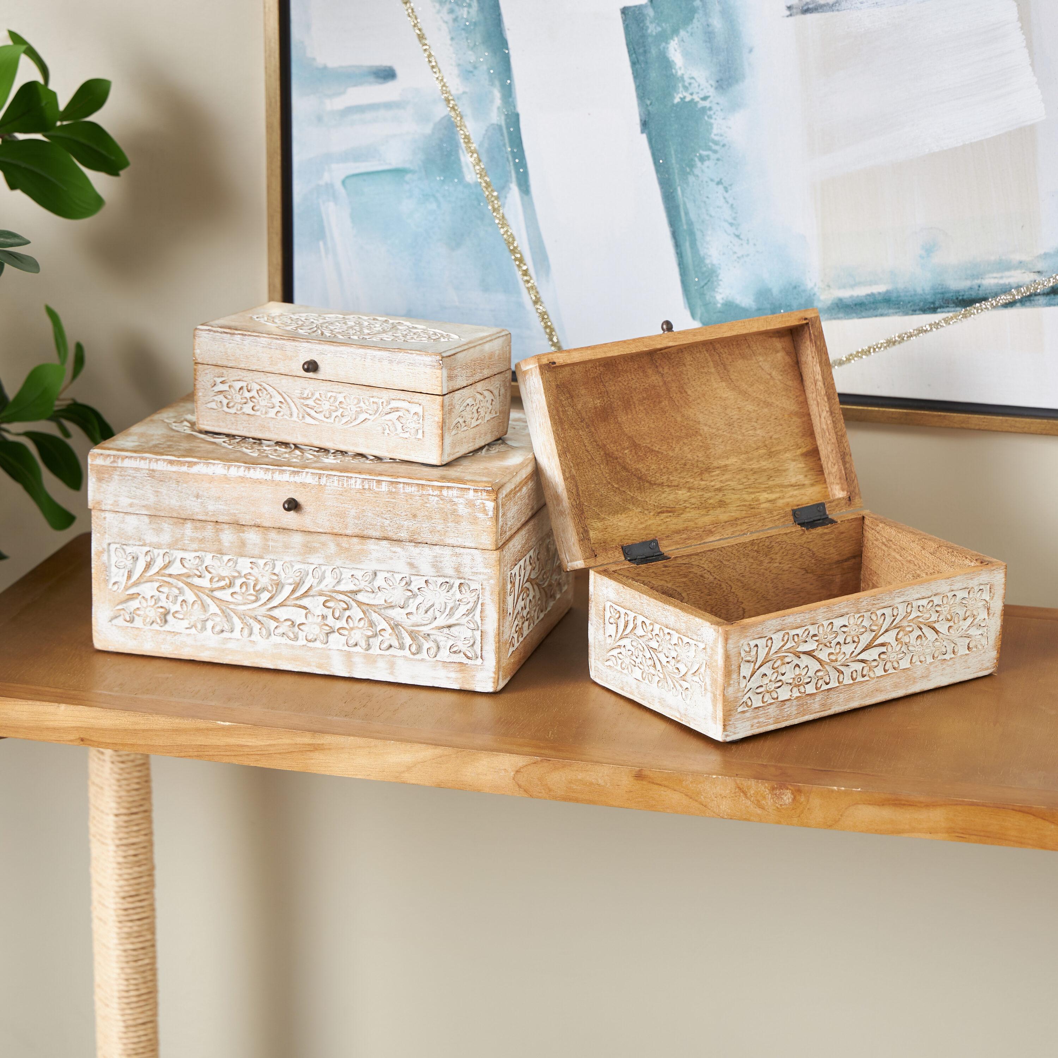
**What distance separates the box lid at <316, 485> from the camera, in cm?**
115.7 centimetres.

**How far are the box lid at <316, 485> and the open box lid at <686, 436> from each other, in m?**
0.258 metres.

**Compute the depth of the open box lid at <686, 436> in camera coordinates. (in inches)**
48.9 inches.

